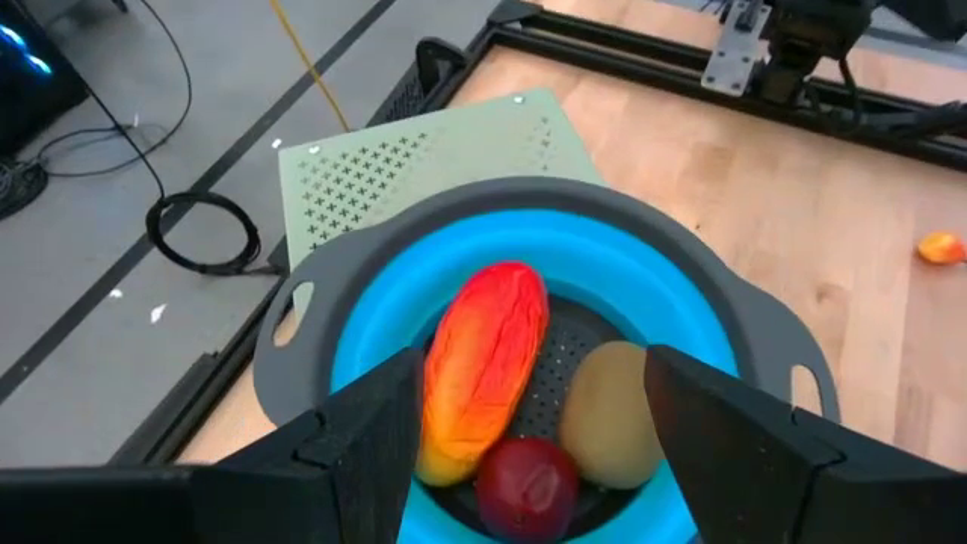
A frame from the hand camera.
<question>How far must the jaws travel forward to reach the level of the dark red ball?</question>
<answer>About 2.8 in</answer>
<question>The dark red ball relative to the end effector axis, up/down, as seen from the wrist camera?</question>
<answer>Down 4.0 in</answer>
